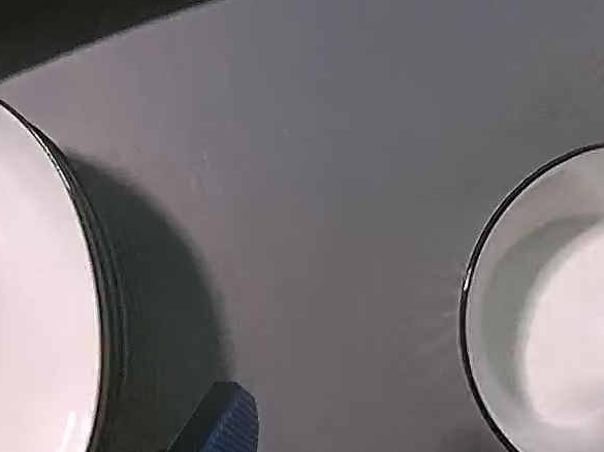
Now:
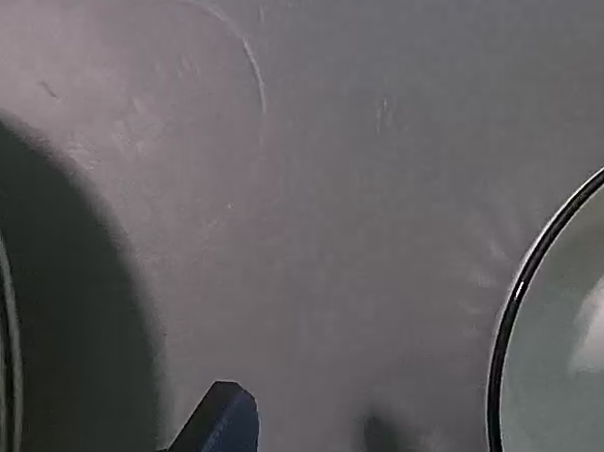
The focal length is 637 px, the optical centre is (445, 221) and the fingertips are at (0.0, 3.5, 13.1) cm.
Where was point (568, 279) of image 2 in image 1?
[523, 268]
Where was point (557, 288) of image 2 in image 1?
[514, 275]
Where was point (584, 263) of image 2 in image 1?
[533, 255]
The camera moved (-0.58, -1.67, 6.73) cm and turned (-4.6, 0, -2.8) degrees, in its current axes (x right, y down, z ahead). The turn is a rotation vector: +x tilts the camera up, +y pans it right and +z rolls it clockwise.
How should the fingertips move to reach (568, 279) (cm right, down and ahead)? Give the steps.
Match in image 1: (523, 268)
Lens distortion: small
With the camera's turn undone = (523, 268) rotated by (4.6, 0, 2.8) degrees = (522, 221)
Disparity in y = 221 − 279 = -58 px
Pixels from centre = 221 − 221 = 0 px
Depth = (focal length × move down − pixels from centre × move ahead) / disparity = (637 × (-1.67) − 0 × 6.73) / (-58) = (-1063.79 − 0) / (-58) = -1063.79 / (-58) = 18.3 cm
Right of the camera = (x − centre x) × depth / focal length = (568 − 445) × 18.3 / 637 = 3.5 cm
Down from the camera = (y − centre y) × depth / focal length = (279 − 221) × 18.3 / 637 = 1.7 cm
Offset = (right, down, depth) − fingertips = (3.5, 1.7, 18.3) − (0.0, 3.5, 13.1) = (3.5, -1.8, 5.2) cm
Between the fingers? no
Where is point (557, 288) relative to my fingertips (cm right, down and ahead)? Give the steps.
Match in image 1: (514, 275)
Lens distortion: small
With the camera's turn undone = (514, 275) rotated by (4.6, 0, 2.8) degrees = (512, 227)
Disparity in y = 227 − 288 = -61 px
Pixels from centre = 227 − 221 = 6 px
Depth = (focal length × move down − pixels from centre × move ahead) / disparity = (637 × (-1.67) − 6 × 6.73) / (-61) = (-1063.79 − 40.38) / (-61) = -1104.17 / (-61) = 18.1 cm
Right of the camera = (x − centre x) × depth / focal length = (557 − 445) × 18.1 / 637 = 3.2 cm
Down from the camera = (y − centre y) × depth / focal length = (288 − 221) × 18.1 / 637 = 1.9 cm
Offset = (right, down, depth) − fingertips = (3.2, 1.9, 18.1) − (0.0, 3.5, 13.1) = (3.2, -1.6, 5.0) cm
Between the fingers? no
